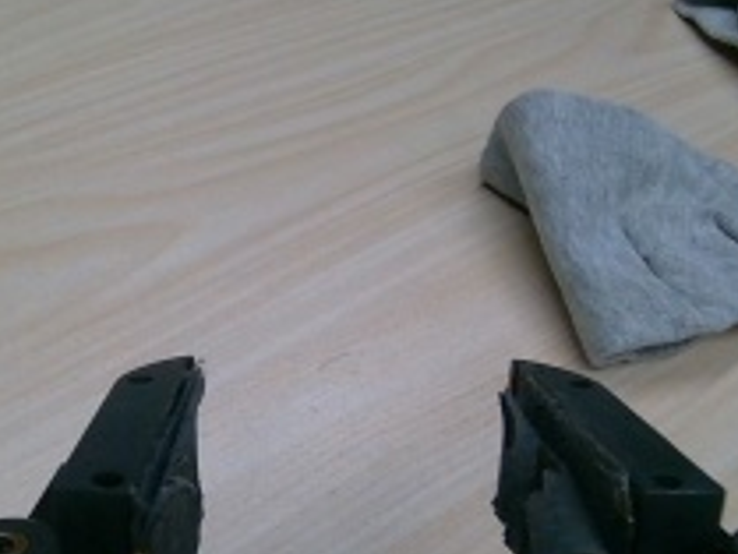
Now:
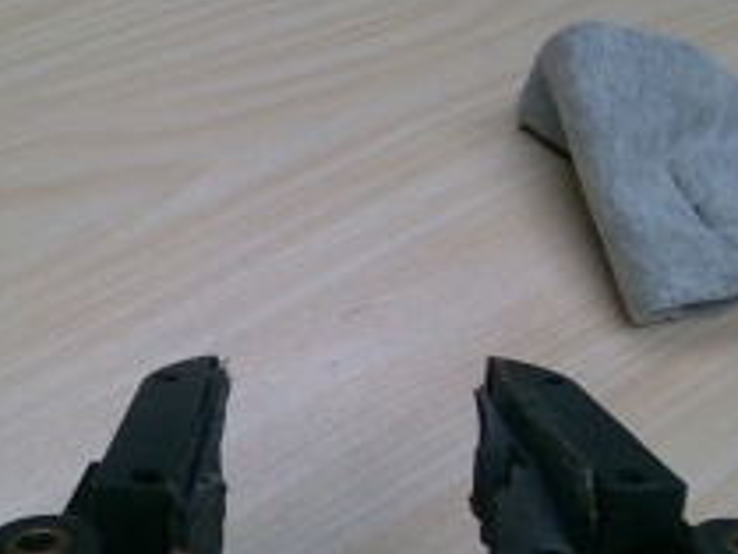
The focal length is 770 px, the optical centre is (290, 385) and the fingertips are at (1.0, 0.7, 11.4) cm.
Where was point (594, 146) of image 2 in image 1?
[550, 203]
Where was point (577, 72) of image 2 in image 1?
[531, 136]
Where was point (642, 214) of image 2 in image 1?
[595, 265]
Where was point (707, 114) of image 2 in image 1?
[653, 172]
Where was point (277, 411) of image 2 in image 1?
[260, 455]
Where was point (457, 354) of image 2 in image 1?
[429, 398]
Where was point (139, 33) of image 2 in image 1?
[125, 101]
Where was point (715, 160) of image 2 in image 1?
[660, 214]
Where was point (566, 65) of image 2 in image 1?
[521, 130]
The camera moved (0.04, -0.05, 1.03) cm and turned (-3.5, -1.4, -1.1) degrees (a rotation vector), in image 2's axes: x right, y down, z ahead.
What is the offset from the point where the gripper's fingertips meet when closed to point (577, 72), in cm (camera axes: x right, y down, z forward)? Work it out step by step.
Match in image 1: (531, 136)
Lens distortion: small
Corrected for the turn = (531, 136) rotated by (3.5, 1.4, 1.1) degrees = (563, 86)
Parallax in x = 563 - 577 = -14 px
Pixels from centre = 563 - 290 = 273 px
Depth = (focal length * move right - pixels from centre * move ahead) / parallax = (770 * 0.04 - 273 * 1.03) / (-14) = (30.8 - 281.19) / (-14) = -250.39 / (-14) = 17.9 cm
Right of the camera = (x - centre x) * depth / focal length = (577 - 290) * 17.9 / 770 = 6.7 cm
Down from the camera = (y - centre y) * depth / focal length = (72 - 385) * 17.9 / 770 = -7.3 cm
From the fingertips = (right, down, depth) - fingertips = (6.7, -7.3, 17.9) - (1.0, 0.7, 11.4) = (5.7, -8.0, 6.5) cm
If I closed now, would that point be between the fingertips? no
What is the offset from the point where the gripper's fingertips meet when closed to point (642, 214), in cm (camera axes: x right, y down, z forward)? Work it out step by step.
Match in image 1: (595, 265)
Lens distortion: small
Corrected for the turn = (595, 265) rotated by (3.5, 1.4, 1.1) degrees = (623, 221)
Parallax in x = 623 - 642 = -19 px
Pixels from centre = 623 - 290 = 333 px
Depth = (focal length * move right - pixels from centre * move ahead) / parallax = (770 * 0.04 - 333 * 1.03) / (-19) = (30.8 - 342.99) / (-19) = -312.19 / (-19) = 16.4 cm
Right of the camera = (x - centre x) * depth / focal length = (642 - 290) * 16.4 / 770 = 7.5 cm
Down from the camera = (y - centre y) * depth / focal length = (214 - 385) * 16.4 / 770 = -3.6 cm
From the fingertips = (right, down, depth) - fingertips = (7.5, -3.6, 16.4) - (1.0, 0.7, 11.4) = (6.5, -4.3, 5.0) cm
If I closed now, would that point be between the fingertips? no
